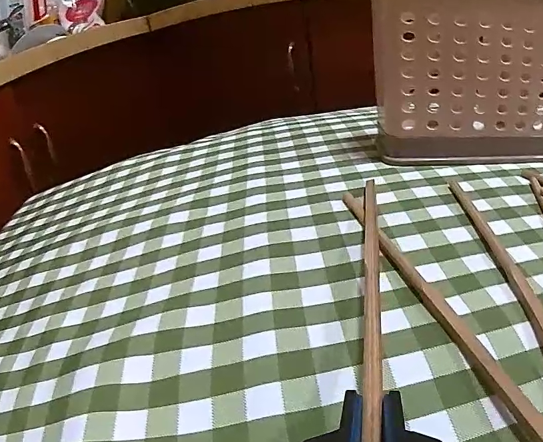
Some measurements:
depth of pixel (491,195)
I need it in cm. 25.5 centimeters
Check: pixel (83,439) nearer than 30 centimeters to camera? yes
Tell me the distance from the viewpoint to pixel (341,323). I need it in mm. 176 millimeters
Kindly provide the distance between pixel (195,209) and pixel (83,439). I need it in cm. 19.1 centimeters
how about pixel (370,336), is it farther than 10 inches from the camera no
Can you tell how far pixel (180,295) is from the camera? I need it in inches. 8.5 inches
